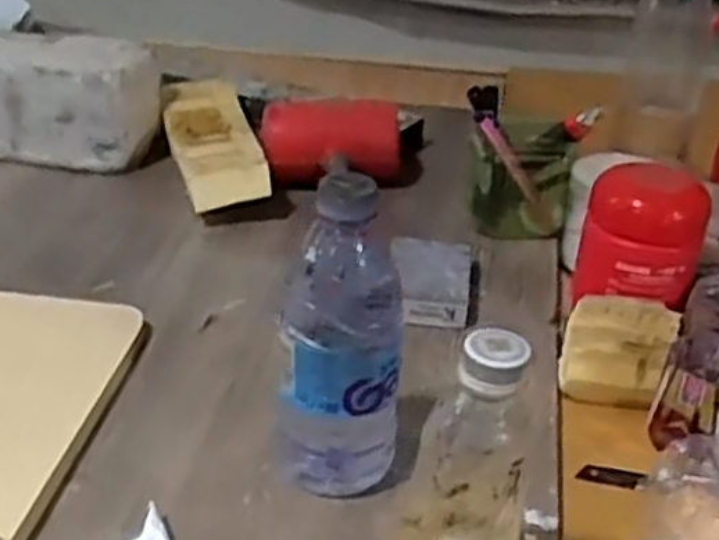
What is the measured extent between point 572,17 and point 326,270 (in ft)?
2.787

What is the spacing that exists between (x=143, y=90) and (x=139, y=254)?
20.4cm

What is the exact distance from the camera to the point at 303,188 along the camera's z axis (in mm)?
910

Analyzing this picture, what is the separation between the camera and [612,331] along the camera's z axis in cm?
66.7

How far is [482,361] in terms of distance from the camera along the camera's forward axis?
413 mm

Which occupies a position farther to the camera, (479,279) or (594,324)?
(479,279)

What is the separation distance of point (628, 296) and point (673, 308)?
0.116ft

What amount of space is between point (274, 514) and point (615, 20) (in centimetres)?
88.8

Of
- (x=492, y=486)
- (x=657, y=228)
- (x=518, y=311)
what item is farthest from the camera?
(x=518, y=311)

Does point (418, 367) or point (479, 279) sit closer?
point (418, 367)

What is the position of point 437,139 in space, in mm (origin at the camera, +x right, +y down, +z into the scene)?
(82, -136, 1010)

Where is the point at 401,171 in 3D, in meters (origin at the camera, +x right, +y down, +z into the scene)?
(0.040, -0.093, 0.916)

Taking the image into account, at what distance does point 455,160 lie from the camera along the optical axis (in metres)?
1.006

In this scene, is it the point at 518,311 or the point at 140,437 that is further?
the point at 518,311

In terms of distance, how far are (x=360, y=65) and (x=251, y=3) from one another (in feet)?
0.562

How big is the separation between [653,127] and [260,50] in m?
0.773

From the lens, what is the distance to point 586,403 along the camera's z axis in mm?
670

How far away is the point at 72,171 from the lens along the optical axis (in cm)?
93.2

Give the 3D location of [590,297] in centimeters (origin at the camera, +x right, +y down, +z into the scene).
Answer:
(16.1, 2.0, 66.7)

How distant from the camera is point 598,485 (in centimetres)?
60.2

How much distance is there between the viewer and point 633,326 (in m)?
0.670

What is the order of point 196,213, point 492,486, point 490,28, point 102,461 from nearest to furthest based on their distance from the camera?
point 492,486 → point 102,461 → point 196,213 → point 490,28

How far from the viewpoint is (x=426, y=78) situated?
136.0cm
